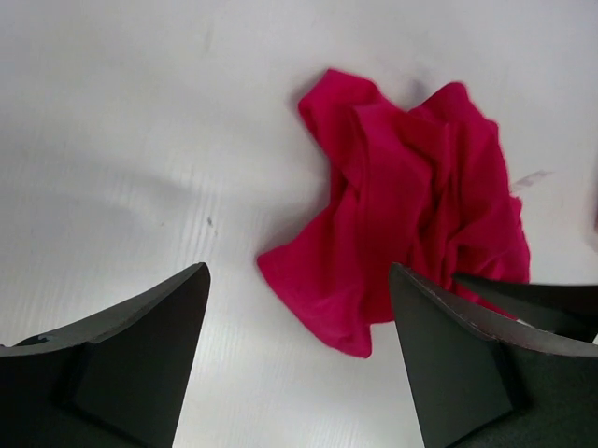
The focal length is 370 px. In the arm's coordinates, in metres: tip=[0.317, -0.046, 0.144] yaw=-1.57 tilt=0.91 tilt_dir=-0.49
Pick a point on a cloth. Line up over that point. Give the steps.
Cloth: at (420, 198)
Spot straight below the gripper: (203, 236)
Offset right in the picture ~ 0.157 m
Offset up in the picture ~ 0.026 m
Picture right, in the arm's axes = (cos(yaw), sin(yaw)) = (cos(-1.57), sin(-1.57)) = (0.001, -1.000)
Picture up, in the arm's axes = (-sin(yaw), cos(yaw)) = (1.000, 0.001)
Move = offset right * picture right + offset up * picture up = 0.157 * (0.001, -1.000) + 0.026 * (1.000, 0.001) = (0.026, -0.157) m
New position = tip + move = (0.317, -0.046) + (0.026, -0.157) = (0.343, -0.203) m
Length of the move = sqrt(0.026**2 + (-0.157)**2) = 0.159 m
Lined up before the move (within 0.02 m)? 0.159 >= 0.02, so no
